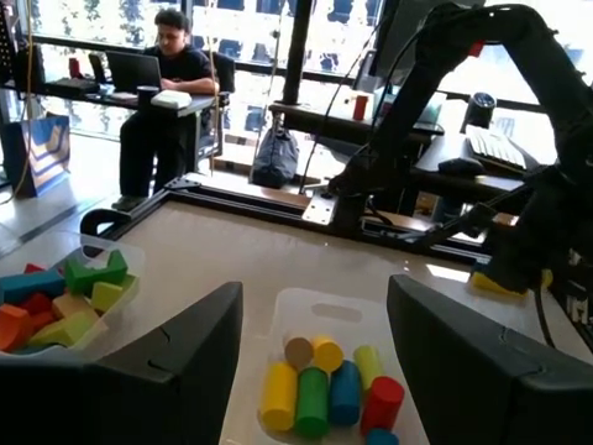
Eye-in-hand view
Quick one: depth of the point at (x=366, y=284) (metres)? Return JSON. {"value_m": 0.634}
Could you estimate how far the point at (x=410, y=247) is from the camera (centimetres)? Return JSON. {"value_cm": 75.7}
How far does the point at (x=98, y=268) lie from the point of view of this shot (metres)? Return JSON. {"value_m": 0.424}
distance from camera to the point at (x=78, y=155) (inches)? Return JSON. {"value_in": 134.1}
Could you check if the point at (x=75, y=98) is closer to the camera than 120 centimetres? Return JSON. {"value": false}
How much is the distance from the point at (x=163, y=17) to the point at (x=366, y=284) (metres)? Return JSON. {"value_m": 2.418}
